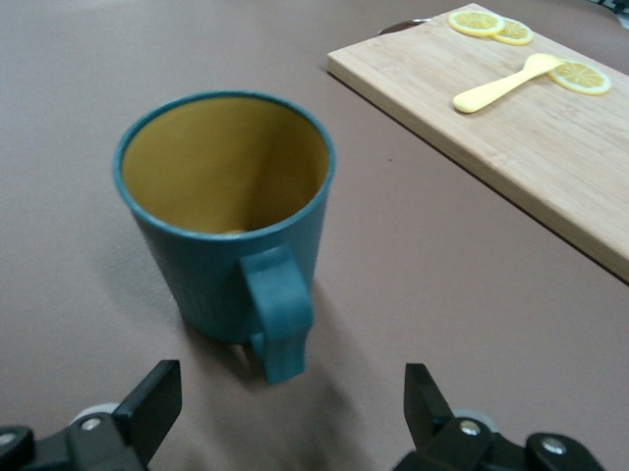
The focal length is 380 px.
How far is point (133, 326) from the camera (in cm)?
19.9
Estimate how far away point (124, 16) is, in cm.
40.2
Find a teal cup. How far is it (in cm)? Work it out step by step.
Location: (223, 174)
Edge pixels: (200, 330), (234, 90)
Size in the image = √((234 − 200)² + (330 − 90)²) = 242 px
True size ≈ 11.6 cm
Distance from the camera = focal length × true size / size in the image = 380 × 11.6 / 242 = 18.2 cm
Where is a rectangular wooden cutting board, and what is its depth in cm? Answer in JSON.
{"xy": [548, 146], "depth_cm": 29.8}
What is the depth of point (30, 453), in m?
0.098
